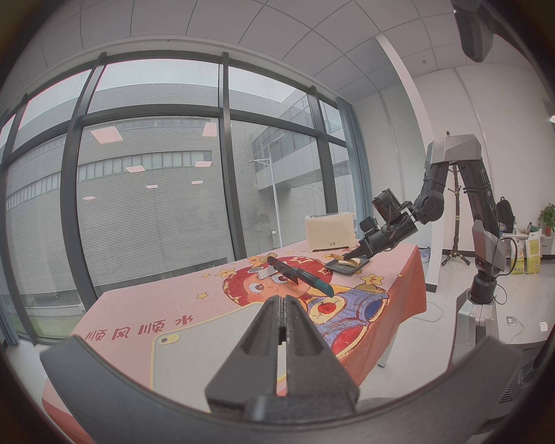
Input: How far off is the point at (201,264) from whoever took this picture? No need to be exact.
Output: Roughly 125 centimeters from the viewpoint.
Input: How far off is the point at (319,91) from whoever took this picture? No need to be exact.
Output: Roughly 198 centimeters from the viewpoint.
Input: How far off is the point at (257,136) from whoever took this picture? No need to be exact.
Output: Roughly 150 centimeters from the viewpoint.
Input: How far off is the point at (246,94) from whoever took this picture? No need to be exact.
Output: Roughly 140 centimeters from the viewpoint.
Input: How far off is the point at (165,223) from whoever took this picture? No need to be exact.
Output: Roughly 109 centimeters from the viewpoint.
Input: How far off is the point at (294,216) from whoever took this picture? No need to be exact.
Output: Roughly 178 centimeters from the viewpoint.
